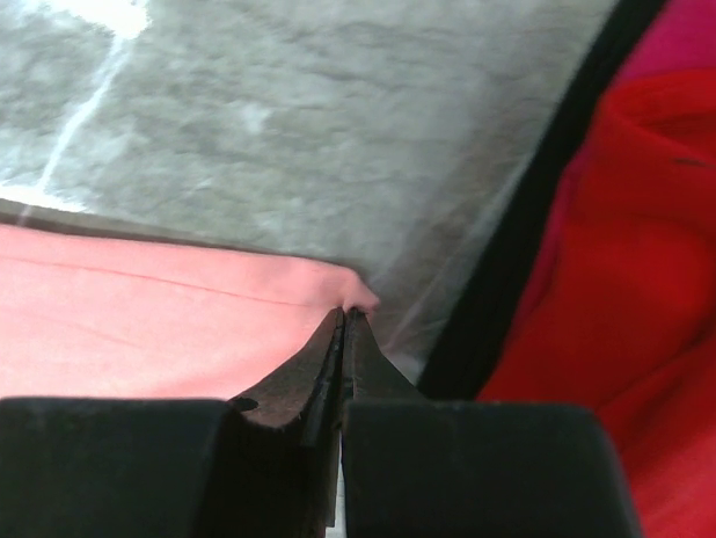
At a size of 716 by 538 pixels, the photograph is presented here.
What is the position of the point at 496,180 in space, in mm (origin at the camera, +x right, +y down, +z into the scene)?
(45, -29, 146)

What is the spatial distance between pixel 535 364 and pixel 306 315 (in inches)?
2.84

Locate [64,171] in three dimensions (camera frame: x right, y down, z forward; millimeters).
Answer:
(-79, -26, 122)

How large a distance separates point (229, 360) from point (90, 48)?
0.098 metres

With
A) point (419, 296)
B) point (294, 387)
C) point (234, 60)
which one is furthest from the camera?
point (419, 296)

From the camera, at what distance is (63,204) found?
0.410 ft

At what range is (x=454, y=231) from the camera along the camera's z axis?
0.151m

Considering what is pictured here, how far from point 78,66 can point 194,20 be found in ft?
0.102

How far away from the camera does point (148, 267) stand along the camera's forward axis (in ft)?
0.447

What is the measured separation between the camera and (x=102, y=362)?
146 millimetres

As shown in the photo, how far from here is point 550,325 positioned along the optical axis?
0.406 ft

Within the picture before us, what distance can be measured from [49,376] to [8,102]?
83 millimetres

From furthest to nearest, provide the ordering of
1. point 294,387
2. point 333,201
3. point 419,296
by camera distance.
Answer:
point 419,296, point 333,201, point 294,387

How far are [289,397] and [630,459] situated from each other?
0.252 feet

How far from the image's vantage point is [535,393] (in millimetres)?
124

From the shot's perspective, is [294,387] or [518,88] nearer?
[294,387]

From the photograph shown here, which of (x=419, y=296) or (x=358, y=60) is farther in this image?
(x=419, y=296)

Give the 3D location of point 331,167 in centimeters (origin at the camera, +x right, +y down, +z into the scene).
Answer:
(-0.8, -3.0, 13.4)

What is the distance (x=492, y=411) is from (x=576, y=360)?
3.80 inches

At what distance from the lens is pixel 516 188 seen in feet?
0.486

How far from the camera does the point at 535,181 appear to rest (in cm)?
14.3

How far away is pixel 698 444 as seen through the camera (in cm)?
9.0

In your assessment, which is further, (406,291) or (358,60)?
(406,291)
